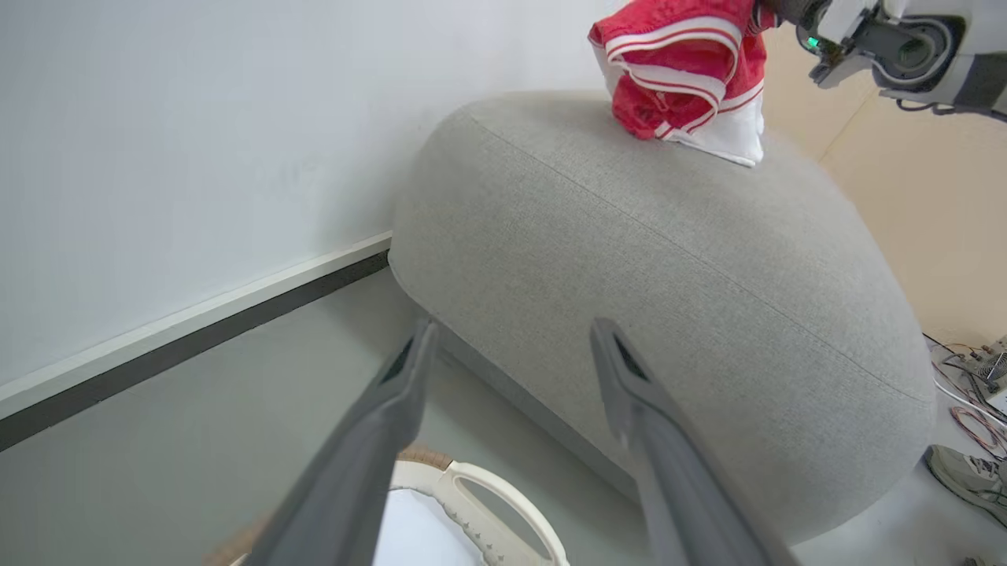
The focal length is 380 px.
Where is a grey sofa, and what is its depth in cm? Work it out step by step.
Location: (669, 259)
Edge pixels: (453, 113), (902, 477)
Apparent size = √((902 - 453)² + (477 - 113)²) = 578 px
Real size ≈ 52.8 cm
Depth = focal length · real size / apparent size = 380 · 52.8 / 578 = 34.7 cm
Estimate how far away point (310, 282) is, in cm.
53.6
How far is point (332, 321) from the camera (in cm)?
55.2
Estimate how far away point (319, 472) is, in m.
0.064
